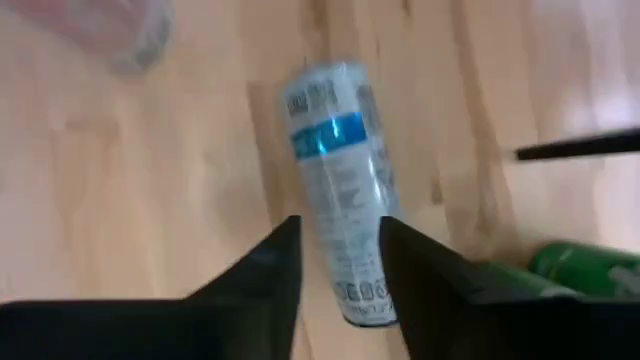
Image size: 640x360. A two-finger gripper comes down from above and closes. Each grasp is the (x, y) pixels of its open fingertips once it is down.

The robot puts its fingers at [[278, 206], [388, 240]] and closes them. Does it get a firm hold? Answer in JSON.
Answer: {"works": true}

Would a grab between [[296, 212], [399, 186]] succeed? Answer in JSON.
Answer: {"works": true}

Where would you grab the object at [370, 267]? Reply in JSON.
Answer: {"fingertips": [[290, 211], [402, 180]]}

